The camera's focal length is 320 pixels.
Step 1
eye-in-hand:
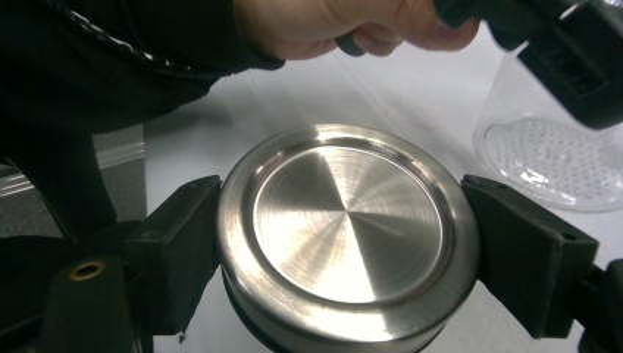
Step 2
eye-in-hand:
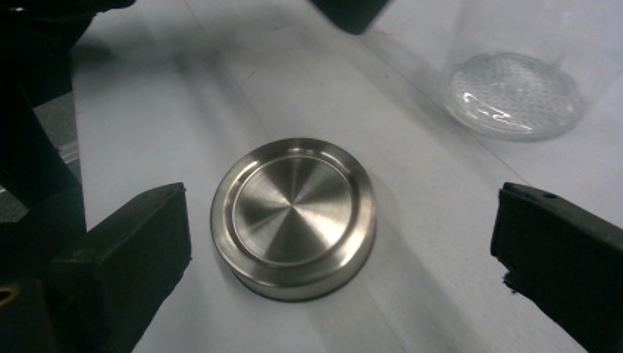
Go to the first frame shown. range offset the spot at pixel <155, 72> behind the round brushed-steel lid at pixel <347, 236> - 0.119 meters
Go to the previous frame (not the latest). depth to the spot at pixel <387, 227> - 0.080 meters
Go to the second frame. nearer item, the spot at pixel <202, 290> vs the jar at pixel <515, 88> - the spot at pixel <202, 290>
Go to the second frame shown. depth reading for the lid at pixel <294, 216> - 0.134 meters
